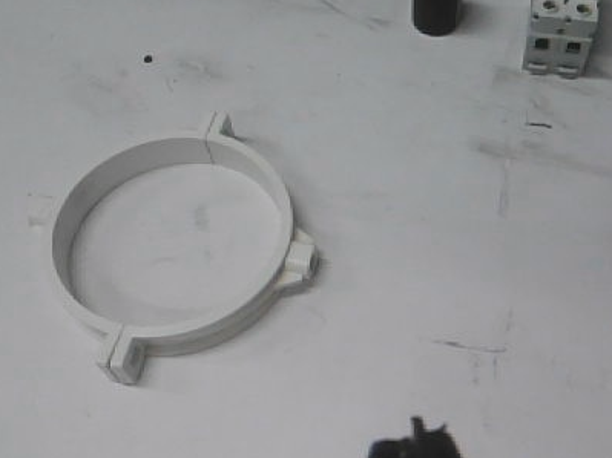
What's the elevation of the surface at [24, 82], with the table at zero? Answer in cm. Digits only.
0.0
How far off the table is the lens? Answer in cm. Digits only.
33.1
